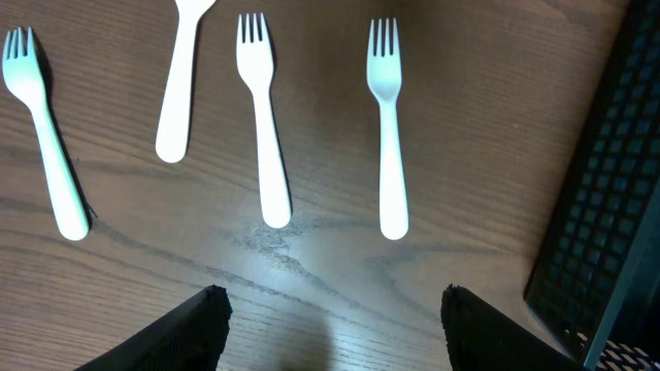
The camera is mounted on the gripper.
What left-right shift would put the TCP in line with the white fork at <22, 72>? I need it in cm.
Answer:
left 22.0 centimetres
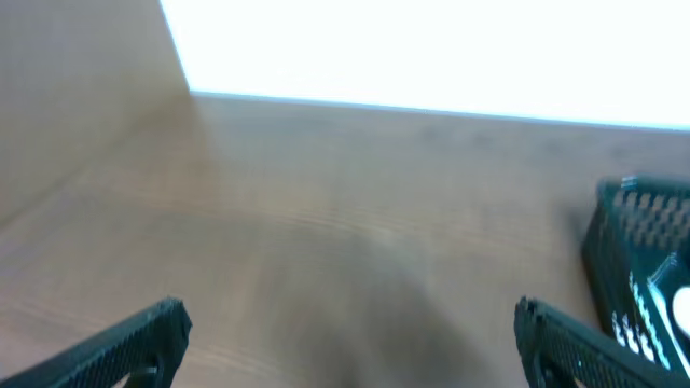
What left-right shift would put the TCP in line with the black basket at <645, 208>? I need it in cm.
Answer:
right 31.1 centimetres
